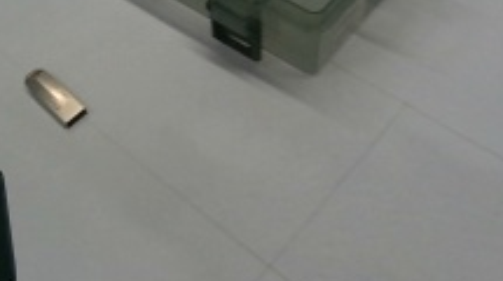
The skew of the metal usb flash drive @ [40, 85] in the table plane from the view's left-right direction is 44 degrees.
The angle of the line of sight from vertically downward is 30 degrees.
